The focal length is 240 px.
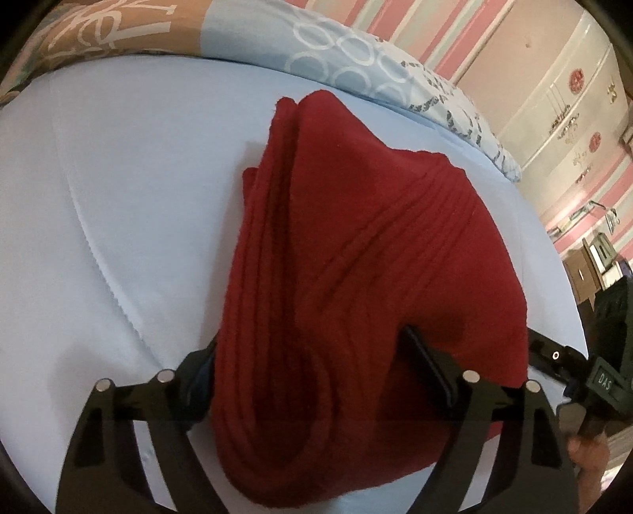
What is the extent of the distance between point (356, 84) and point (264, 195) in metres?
0.48

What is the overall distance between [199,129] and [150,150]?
5.9cm

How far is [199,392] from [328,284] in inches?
2.60

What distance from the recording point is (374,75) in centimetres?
41.5

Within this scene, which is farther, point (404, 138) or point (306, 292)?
point (404, 138)

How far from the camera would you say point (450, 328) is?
109 millimetres

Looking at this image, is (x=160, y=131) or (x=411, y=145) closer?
(x=160, y=131)

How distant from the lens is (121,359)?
0.09 m

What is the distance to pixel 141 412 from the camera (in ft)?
0.17

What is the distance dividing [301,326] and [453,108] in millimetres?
741

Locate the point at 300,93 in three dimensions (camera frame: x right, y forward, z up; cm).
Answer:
(-2.8, 34.0, 28.0)

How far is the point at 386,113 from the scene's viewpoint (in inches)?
17.91

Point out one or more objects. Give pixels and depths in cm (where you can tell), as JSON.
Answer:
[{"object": "light blue bed sheet", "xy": [119, 198], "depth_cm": 12.9}, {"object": "dark red folded garment", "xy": [356, 277], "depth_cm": 10.1}, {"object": "cream wardrobe", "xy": [562, 91]}]

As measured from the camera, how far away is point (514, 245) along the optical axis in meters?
0.39

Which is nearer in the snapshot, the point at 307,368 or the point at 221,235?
the point at 307,368

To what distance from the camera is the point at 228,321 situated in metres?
0.09

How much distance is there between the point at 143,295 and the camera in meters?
0.11

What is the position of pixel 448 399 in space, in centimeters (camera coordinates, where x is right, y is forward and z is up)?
(4.3, 6.2, -4.6)
